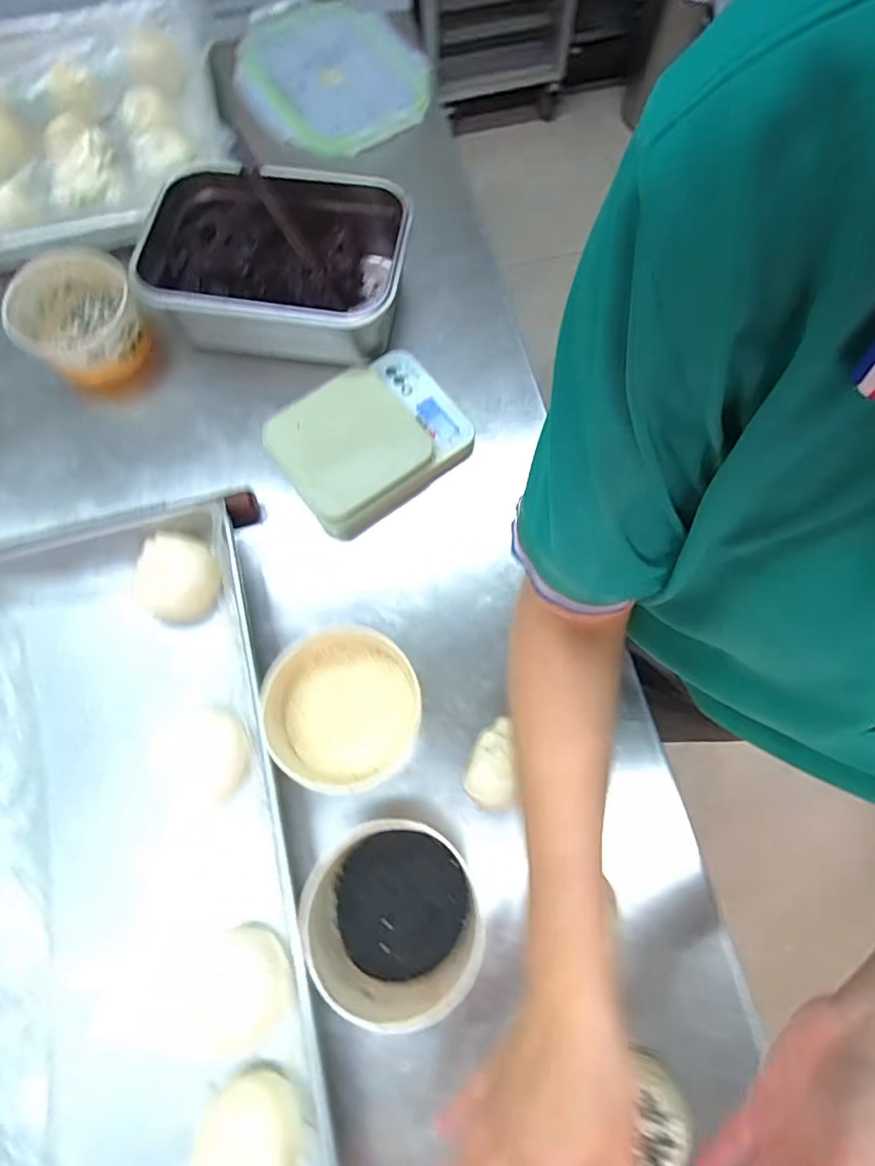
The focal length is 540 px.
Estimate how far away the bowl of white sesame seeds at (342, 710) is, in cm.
47.2
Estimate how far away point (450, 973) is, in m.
0.386
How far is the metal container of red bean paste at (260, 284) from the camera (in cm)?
61.2
